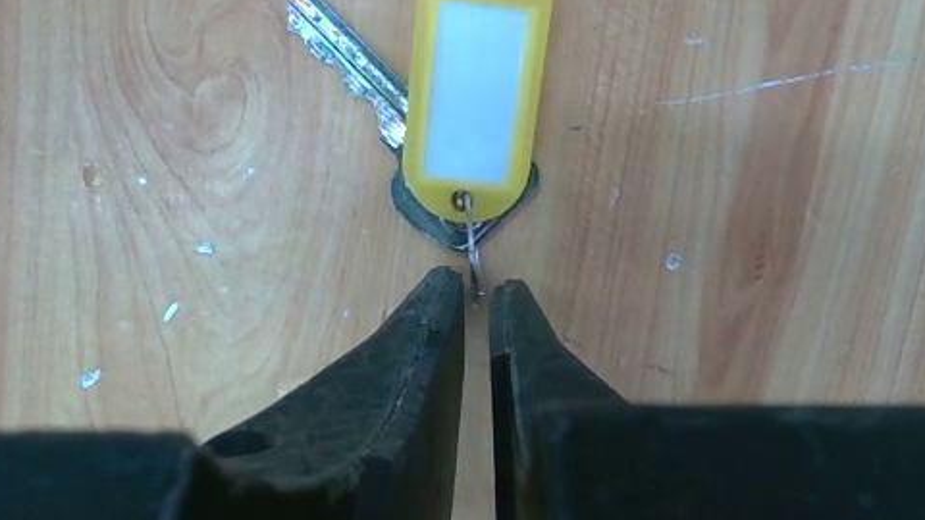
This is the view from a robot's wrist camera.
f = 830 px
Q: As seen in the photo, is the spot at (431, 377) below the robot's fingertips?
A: yes
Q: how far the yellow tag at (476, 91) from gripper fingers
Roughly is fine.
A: 36 millimetres
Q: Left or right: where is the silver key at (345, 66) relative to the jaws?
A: left
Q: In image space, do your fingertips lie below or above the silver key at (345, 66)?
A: below
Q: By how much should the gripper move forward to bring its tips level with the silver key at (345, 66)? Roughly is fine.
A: 26 millimetres
